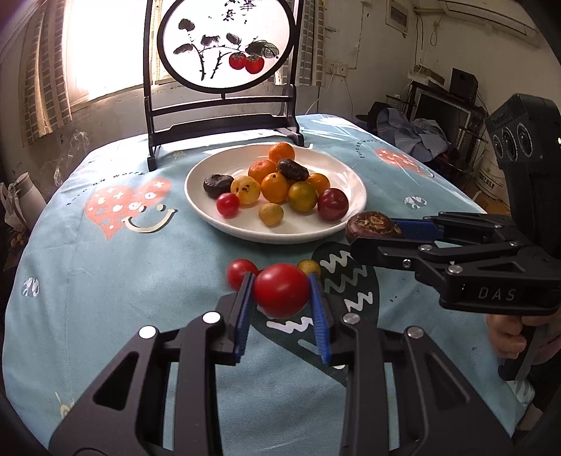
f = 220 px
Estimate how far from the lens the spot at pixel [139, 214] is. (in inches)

10.0 inches

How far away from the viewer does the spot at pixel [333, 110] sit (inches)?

47.2 inches

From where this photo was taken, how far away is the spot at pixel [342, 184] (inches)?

13.2 inches

